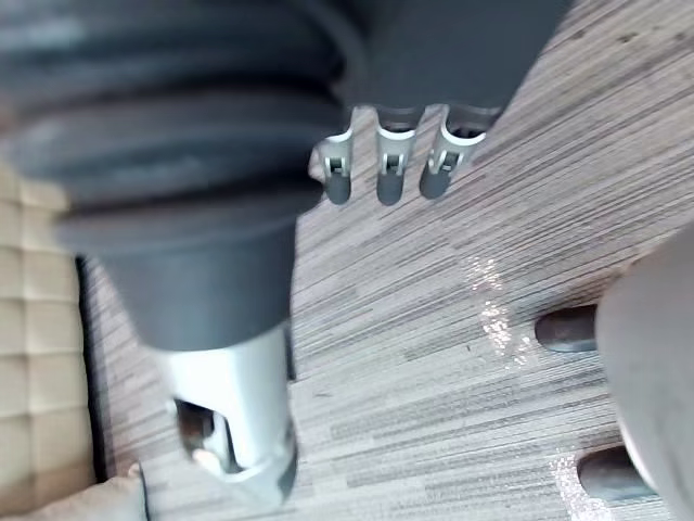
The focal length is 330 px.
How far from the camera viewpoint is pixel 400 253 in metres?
0.64

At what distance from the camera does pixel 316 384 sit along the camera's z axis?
2.344 ft

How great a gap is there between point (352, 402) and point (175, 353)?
643 mm

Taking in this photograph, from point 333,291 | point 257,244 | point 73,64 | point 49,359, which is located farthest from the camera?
point 49,359

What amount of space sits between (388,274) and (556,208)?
29.7 centimetres

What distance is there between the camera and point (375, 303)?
25.93 inches

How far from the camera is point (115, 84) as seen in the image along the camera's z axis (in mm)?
43

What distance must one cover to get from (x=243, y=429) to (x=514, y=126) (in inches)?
24.31

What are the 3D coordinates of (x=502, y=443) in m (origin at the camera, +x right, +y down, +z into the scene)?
(0.266, 0.275, 0.529)

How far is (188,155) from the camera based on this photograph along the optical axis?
1.90 inches

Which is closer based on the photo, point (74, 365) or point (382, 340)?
point (382, 340)

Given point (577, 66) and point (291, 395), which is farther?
point (291, 395)

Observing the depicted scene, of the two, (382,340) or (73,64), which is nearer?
(73,64)

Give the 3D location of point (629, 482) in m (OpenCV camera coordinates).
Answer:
(0.393, 0.281, 0.429)

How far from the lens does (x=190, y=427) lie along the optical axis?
0.13 m

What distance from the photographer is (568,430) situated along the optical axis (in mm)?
487

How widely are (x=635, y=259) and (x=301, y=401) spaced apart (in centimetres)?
64.6

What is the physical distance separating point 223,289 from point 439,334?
1.881 feet

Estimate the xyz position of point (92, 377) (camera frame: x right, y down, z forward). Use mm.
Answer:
(-899, 374, 1178)

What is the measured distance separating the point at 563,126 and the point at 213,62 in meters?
0.62

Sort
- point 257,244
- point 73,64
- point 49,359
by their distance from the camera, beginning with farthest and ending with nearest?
1. point 49,359
2. point 257,244
3. point 73,64

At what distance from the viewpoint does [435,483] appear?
57.5 centimetres

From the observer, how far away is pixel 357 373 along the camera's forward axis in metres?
0.67
